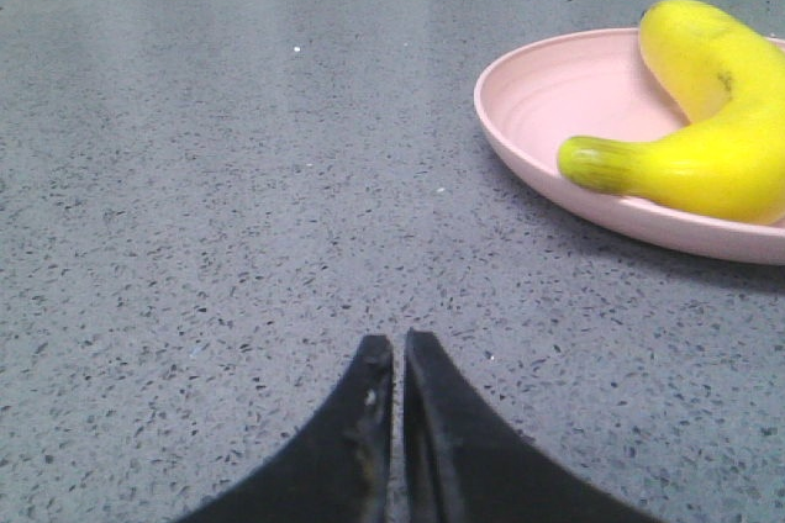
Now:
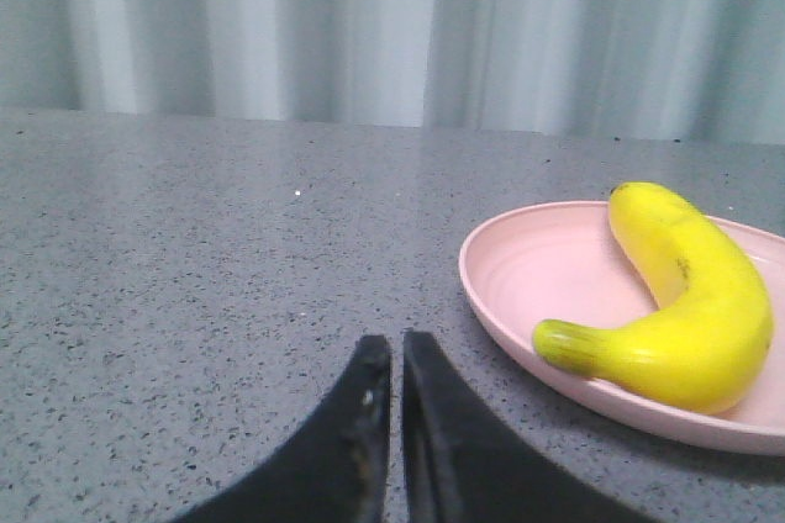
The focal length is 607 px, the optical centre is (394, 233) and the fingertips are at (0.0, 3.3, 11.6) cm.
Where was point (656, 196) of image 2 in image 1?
[693, 11]
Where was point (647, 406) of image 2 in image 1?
[686, 220]
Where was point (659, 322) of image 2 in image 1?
[701, 132]
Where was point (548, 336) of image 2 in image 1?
[575, 153]
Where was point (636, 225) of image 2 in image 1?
[671, 44]
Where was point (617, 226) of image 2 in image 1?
[650, 49]
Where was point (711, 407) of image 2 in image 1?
[759, 217]
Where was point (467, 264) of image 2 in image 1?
[483, 99]
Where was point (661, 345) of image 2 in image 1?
[704, 154]
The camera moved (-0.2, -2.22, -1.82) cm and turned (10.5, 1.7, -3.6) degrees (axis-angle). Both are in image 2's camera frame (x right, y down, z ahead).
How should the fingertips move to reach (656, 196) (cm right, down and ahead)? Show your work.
Match in image 1: (693, 11)
Lens distortion: small
With the camera's turn undone = (693, 11) rotated by (-10.5, -1.7, 3.6) degrees = (667, 150)
Shift in y = 150 - 196 = -46 px
Pixels from centre = 150 - 233 = -83 px
Depth = (focal length × move down - pixels from centre × move ahead) / shift = (607 × (-2.22) - (-83) × (-1.82)) / (-46) = (-1347.54 - 151.06) / (-46) = -1498.6 / (-46) = 32.6 cm
Right of the camera ≈ 13.9 cm
Down from the camera ≈ -1.9 cm
Offset = (right, down, depth) - fingertips = (13.9, -1.9, 32.6) - (0.0, 3.3, 11.6) = (13.9, -5.2, 21.0) cm
Between the fingers? no
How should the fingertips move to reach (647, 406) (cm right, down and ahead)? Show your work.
Match in image 1: (686, 220)
Lens distortion: small
With the camera's turn undone = (686, 220) rotated by (-10.5, -1.7, 3.6) degrees = (665, 349)
Shift in y = 349 - 406 = -57 px
Pixels from centre = 349 - 233 = 116 px
Depth = (focal length × move down - pixels from centre × move ahead) / shift = (607 × (-2.22) - 116 × (-1.82)) / (-57) = (-1347.54 - (-211.12)) / (-57) = -1136.42 / (-57) = 19.9 cm
Right of the camera = (x - centre x) × depth / focal length = (647 - 394) × 19.9 / 607 = 8.3 cm
Down from the camera = (y - centre y) × depth / focal length = (406 - 233) × 19.9 / 607 = 5.7 cm
Offset = (right, down, depth) - fingertips = (8.3, 5.7, 19.9) - (0.0, 3.3, 11.6) = (8.3, 2.4, 8.3) cm
Between the fingers? no
